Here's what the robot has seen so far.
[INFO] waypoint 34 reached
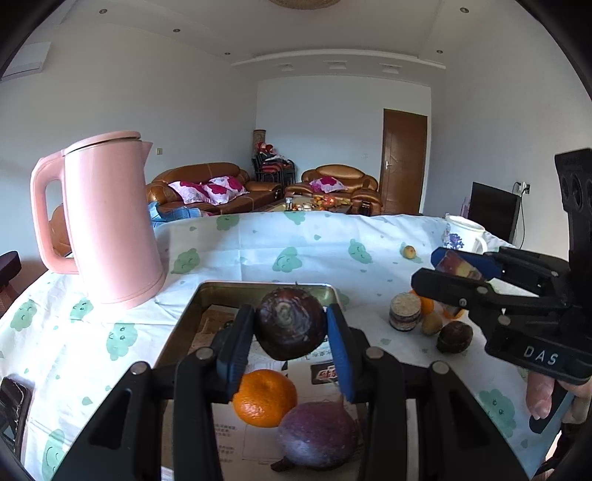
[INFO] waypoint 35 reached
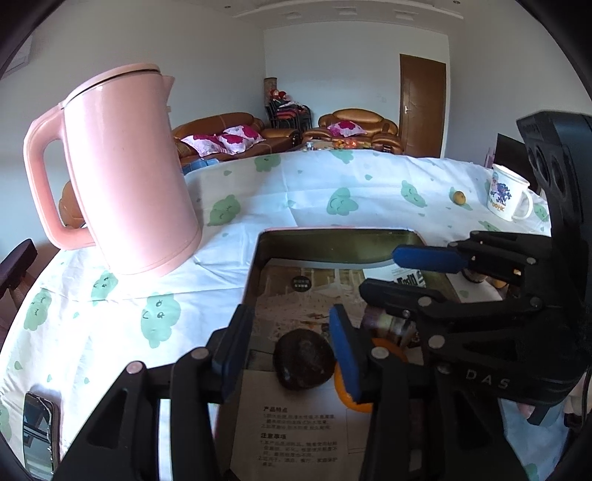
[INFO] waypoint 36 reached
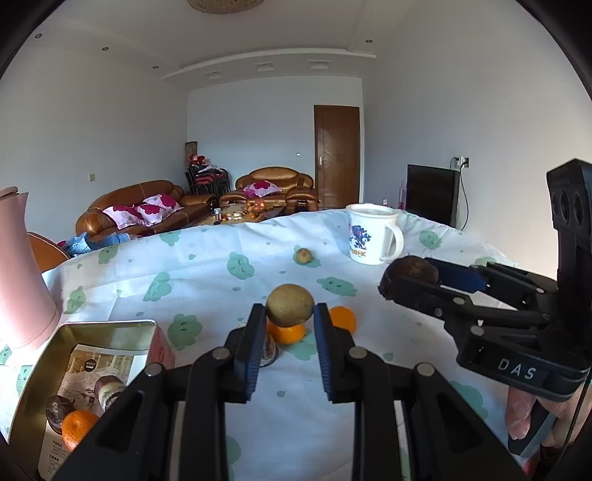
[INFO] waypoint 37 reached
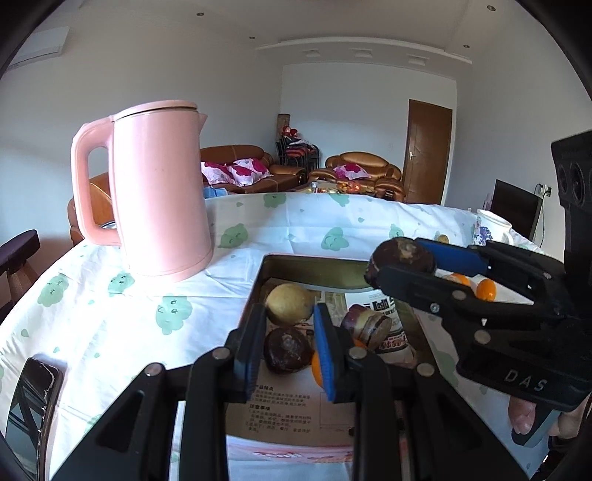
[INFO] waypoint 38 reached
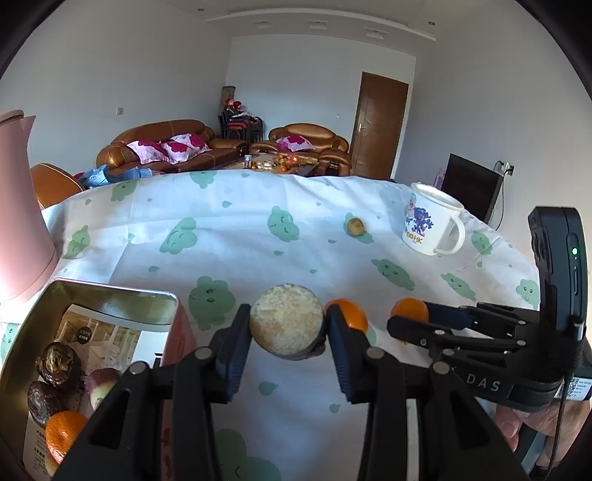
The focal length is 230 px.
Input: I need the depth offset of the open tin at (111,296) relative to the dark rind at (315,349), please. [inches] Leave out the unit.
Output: 1.5
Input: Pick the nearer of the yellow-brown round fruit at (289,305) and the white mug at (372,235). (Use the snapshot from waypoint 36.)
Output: yellow-brown round fruit
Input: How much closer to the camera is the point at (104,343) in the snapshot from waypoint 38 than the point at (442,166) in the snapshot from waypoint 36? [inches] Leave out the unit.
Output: 52.3
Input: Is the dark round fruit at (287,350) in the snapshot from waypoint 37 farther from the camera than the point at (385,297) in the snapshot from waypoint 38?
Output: No
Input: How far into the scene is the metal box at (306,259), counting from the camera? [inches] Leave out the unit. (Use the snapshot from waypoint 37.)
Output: 10.1
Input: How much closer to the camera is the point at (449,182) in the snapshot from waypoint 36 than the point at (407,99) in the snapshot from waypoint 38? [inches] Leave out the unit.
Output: 74.1
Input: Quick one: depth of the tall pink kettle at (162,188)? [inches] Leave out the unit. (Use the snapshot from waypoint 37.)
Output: 8.8
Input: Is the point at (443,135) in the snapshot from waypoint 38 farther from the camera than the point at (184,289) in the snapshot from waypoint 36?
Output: Yes
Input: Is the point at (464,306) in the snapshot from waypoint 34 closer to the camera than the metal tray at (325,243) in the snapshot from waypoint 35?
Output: Yes
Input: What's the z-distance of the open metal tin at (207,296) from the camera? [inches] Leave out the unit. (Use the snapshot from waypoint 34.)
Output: 9.7
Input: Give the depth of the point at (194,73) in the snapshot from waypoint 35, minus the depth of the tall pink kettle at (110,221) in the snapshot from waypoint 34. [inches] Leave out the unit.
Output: 76.0
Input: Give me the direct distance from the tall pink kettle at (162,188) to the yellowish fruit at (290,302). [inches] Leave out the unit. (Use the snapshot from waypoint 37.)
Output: 8.2
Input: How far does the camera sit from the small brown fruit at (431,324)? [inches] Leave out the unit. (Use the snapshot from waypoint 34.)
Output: 8.5
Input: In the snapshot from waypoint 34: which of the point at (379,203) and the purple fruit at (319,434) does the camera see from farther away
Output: point at (379,203)
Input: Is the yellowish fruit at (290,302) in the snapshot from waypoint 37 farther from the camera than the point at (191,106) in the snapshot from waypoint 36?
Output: No
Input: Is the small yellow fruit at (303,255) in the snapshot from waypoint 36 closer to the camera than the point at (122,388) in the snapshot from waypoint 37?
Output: No
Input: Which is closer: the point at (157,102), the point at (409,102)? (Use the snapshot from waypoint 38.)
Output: point at (157,102)
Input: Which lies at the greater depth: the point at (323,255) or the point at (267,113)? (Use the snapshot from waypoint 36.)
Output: point at (267,113)
